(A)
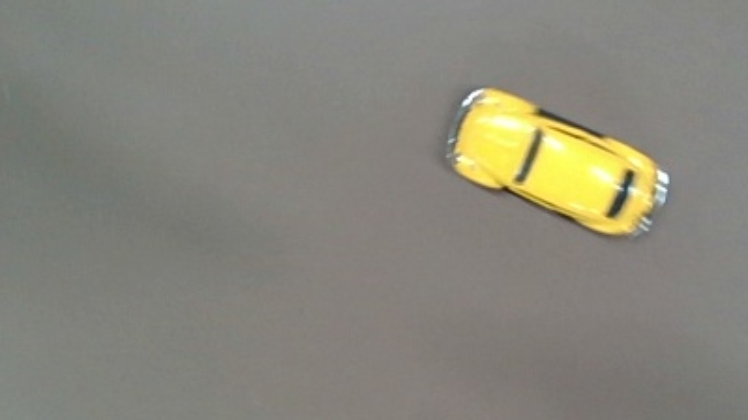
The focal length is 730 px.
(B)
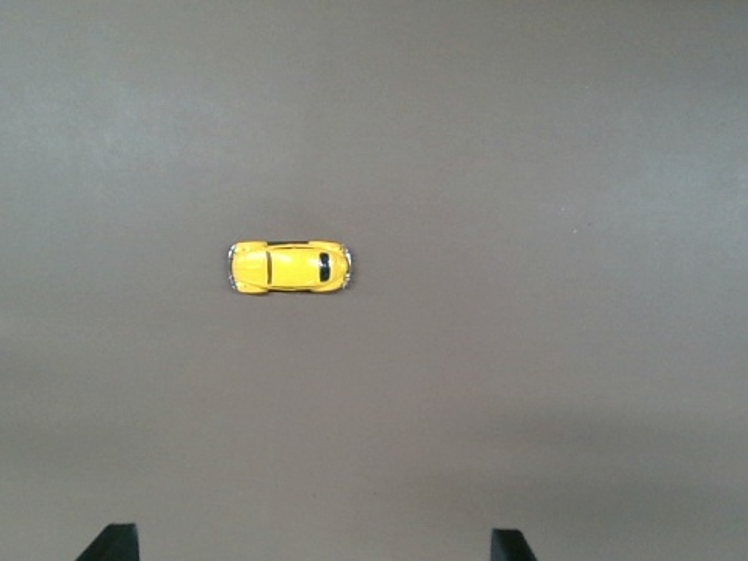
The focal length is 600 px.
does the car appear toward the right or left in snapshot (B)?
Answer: left
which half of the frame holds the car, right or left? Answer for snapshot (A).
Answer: right
